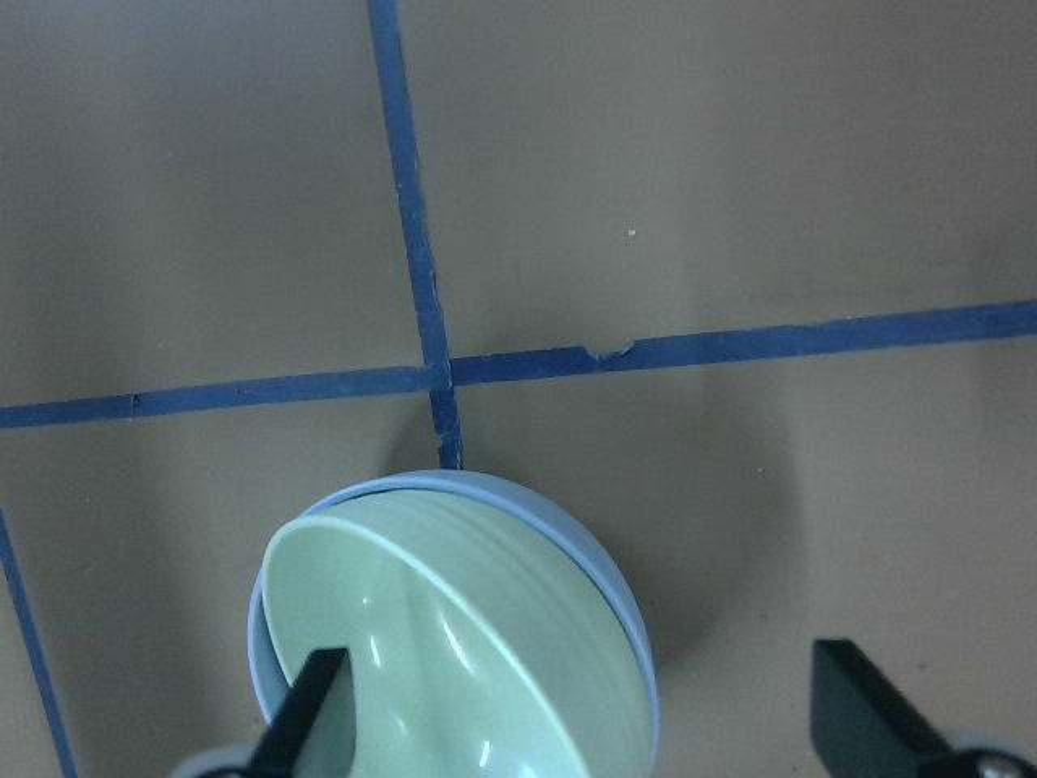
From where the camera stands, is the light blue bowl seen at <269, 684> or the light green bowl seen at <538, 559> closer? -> The light green bowl.
